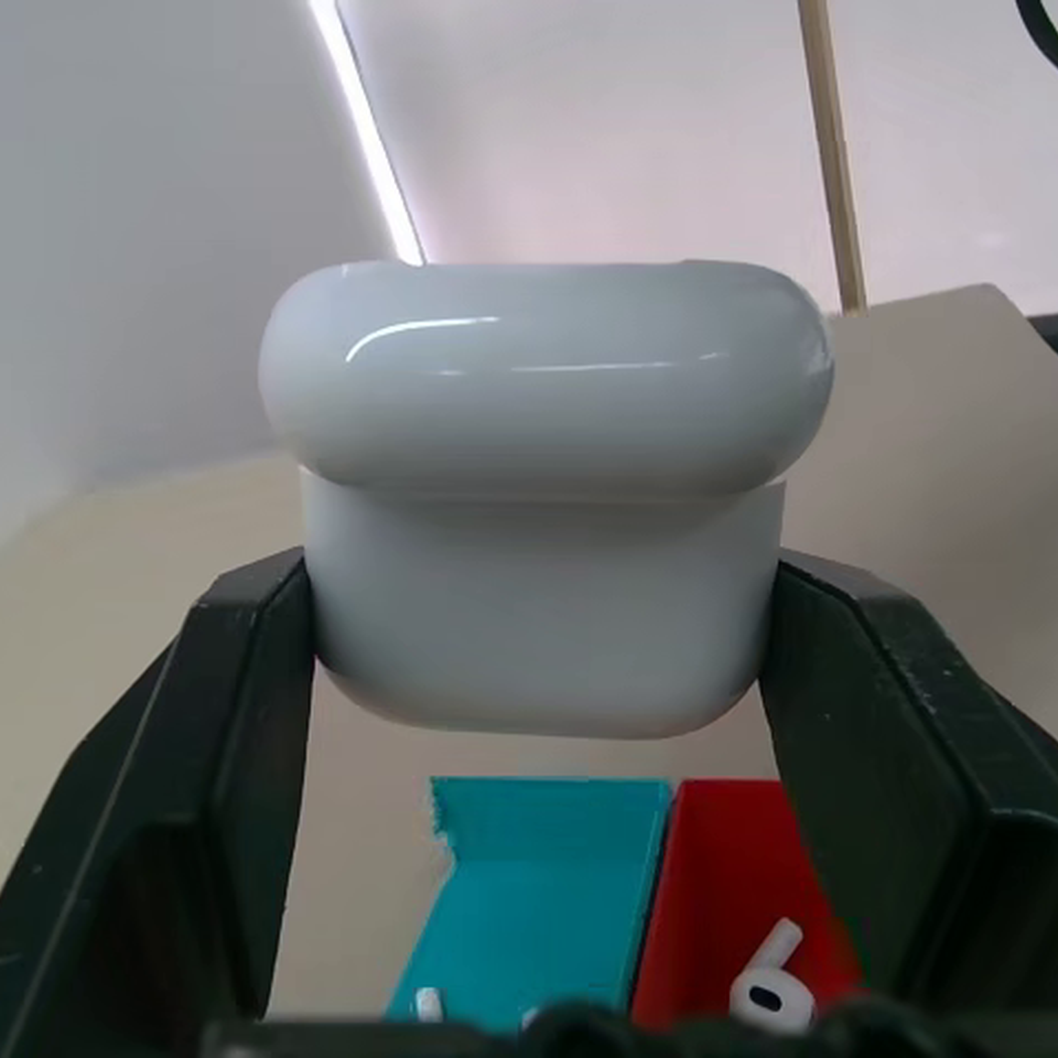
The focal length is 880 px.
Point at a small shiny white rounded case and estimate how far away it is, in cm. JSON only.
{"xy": [543, 450], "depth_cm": 7.4}
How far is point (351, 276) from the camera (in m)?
0.08
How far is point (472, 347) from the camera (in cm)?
7.3
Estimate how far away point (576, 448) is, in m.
0.07
